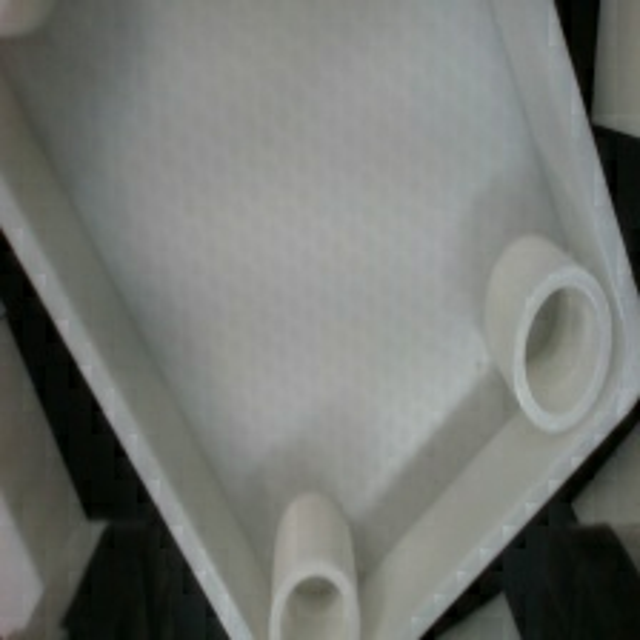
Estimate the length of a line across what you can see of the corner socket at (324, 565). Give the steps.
Real size ≈ 3.3 cm
Endpoints: (275, 565), (355, 565)
Size in the image = 355 - 275 = 80 px
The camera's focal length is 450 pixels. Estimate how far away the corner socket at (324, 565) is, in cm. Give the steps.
Distance = focal length × real size / size in the image = 450 × 3.3 / 80 = 18.6 cm
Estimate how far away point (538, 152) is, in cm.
17.1
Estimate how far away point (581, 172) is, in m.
0.161
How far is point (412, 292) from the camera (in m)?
0.177
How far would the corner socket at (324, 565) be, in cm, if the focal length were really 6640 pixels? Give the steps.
Distance = focal length × real size / size in the image = 6640 × 3.3 / 80 = 273.9 cm
